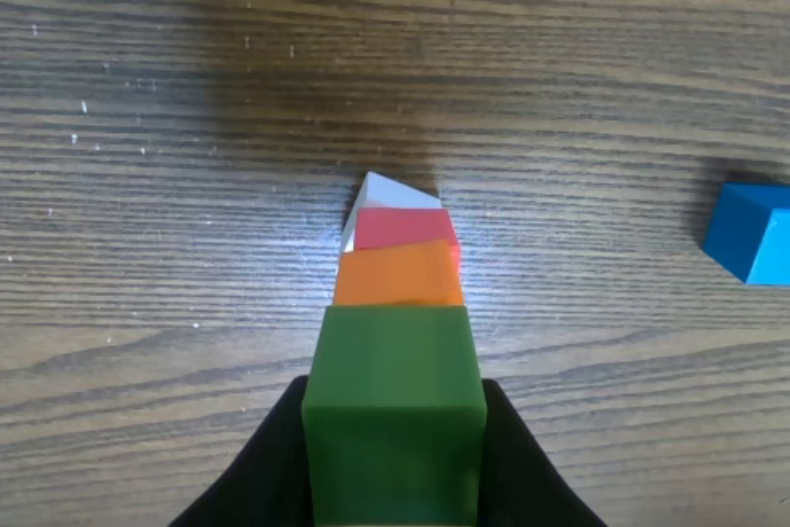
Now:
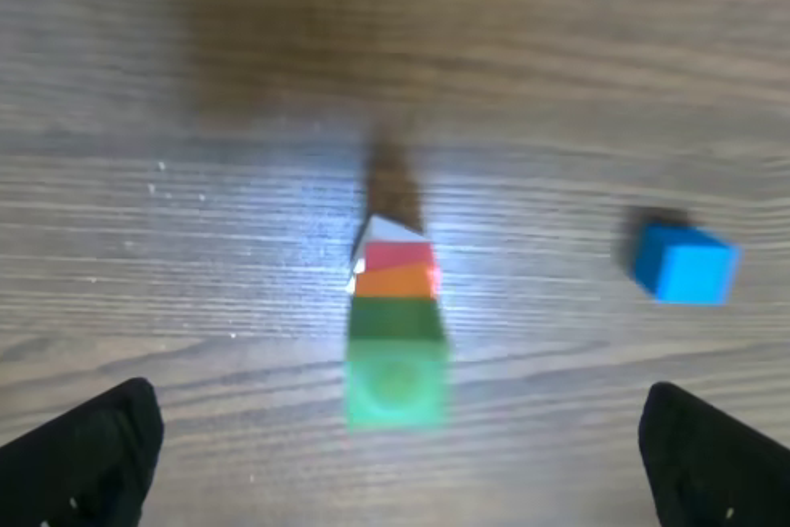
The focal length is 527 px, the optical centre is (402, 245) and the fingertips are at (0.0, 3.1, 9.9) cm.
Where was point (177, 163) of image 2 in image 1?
[105, 103]
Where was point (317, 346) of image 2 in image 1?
[301, 337]
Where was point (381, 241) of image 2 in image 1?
[379, 208]
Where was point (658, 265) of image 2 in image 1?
[738, 237]
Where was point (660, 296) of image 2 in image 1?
[737, 274]
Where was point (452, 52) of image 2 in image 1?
out of view
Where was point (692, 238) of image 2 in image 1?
[786, 201]
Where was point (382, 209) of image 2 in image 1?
[381, 163]
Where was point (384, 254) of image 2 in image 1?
[383, 227]
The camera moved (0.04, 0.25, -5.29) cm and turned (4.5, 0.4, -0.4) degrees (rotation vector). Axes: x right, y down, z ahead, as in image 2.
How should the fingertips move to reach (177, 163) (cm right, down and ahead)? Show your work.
Match in image 1: (105, 103)
Lens distortion: small
Without the rotation = (105, 103) rotated by (-4.5, -0.4, 0.4) degrees = (106, 144)
Shift in x = 106 - 177 = -71 px
Pixels from centre = 106 - 402 = -296 px
Depth = (focal length × move right - pixels from centre × move ahead) / shift = (527 × 0.04 - (-296) × (-5.29)) / (-71) = (21.08 - 1565.84) / (-71) = -1544.76 / (-71) = 21.8 cm
Right of the camera = (x - centre x) × depth / focal length = (177 - 402) × 21.8 / 527 = -9.3 cm
Down from the camera = (y - centre y) × depth / focal length = (163 - 245) × 21.8 / 527 = -3.4 cm
From the fingertips = (right, down, depth) - fingertips = (-9.3, -3.4, 21.8) - (0.0, 3.1, 9.9) = (-9.3, -6.5, 11.9) cm
If I closed now, would that point be between the fingertips? no
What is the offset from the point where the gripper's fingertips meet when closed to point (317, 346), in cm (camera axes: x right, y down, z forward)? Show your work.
Match in image 1: (301, 337)
Lens distortion: small
Without the rotation = (301, 337) rotated by (-4.5, -0.4, 0.4) degrees = (295, 380)
Shift in y = 380 - 346 = 34 px
Pixels from centre = 380 - 245 = 135 px
Depth = (focal length × move down - pixels from centre × move ahead) / shift = (527 × 0.25 - 135 × (-5.29)) / 34 = (131.75 - (-714.15)) / 34 = 845.9 / 34 = 24.9 cm
Right of the camera = (x - centre x) × depth / focal length = (317 - 402) × 24.9 / 527 = -4.0 cm
Down from the camera = (y - centre y) × depth / focal length = (346 - 245) × 24.9 / 527 = 4.8 cm
From the fingertips = (right, down, depth) - fingertips = (-4.0, 4.8, 24.9) - (0.0, 3.1, 9.9) = (-4.0, 1.7, 15.0) cm
If I closed now, would that point be between the fingertips? no
